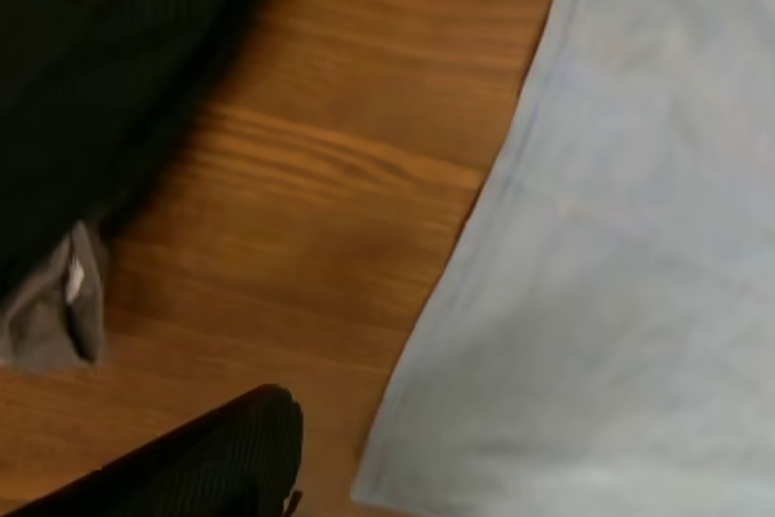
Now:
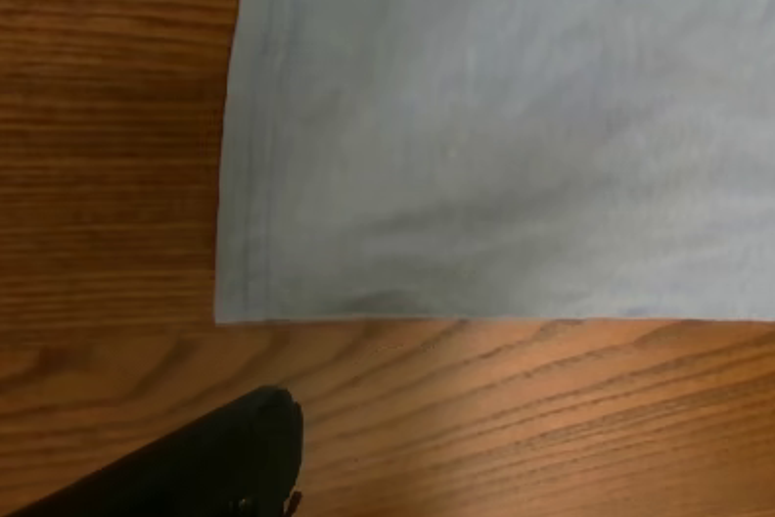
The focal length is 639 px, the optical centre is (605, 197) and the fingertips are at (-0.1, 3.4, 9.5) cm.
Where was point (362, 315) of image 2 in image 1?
out of view
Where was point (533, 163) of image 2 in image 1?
[606, 424]
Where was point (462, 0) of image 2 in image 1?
[584, 297]
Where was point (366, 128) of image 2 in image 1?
[496, 371]
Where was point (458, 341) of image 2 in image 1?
out of view
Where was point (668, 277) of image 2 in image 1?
out of view
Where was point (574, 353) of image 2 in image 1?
out of view
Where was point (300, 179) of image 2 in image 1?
[441, 399]
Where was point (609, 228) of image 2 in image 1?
[654, 488]
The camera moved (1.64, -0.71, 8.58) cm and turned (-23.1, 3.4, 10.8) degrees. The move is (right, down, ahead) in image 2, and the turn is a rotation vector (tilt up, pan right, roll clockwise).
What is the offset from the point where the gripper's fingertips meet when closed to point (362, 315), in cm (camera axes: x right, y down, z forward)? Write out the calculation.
Same point in image 1: out of view, so can't triangulate
Depth ≈ 22.9 cm
Right of the camera = (x - centre x) · depth / focal length = (362 - 605) · 22.9 / 639 = -8.7 cm
Down from the camera = (y - centre y) · depth / focal length = (315 - 197) · 22.9 / 639 = 4.2 cm
Offset = (right, down, depth) - fingertips = (-8.7, 4.2, 22.9) - (-0.1, 3.4, 9.5) = (-8.6, 0.8, 13.4) cm
Between the fingers? no
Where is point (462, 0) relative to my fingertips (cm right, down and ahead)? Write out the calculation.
Same point in image 1: (584, 297)
Lens distortion: small
Without the rotation = (584, 297) rotated by (23.1, -3.4, -10.8) degrees = (540, 43)
Disparity in x = 540 - 462 = 78 px
Pixels from centre = 540 - 605 = -65 px
Depth = (focal length · move right - pixels from centre · move ahead) / disparity = (639 · 1.64 - (-65) · 8.58) / 78 = (1047.96 - (-557.7)) / 78 = 1605.66 / 78 = 20.6 cm
Right of the camera = (x - centre x) · depth / focal length = (462 - 605) · 20.6 / 639 = -4.6 cm
Down from the camera = (y - centre y) · depth / focal length = (0 - 197) · 20.6 / 639 = -6.4 cm
Offset = (right, down, depth) - fingertips = (-4.6, -6.4, 20.6) - (-0.1, 3.4, 9.5) = (-4.5, -9.8, 11.1) cm
Between the fingers? no
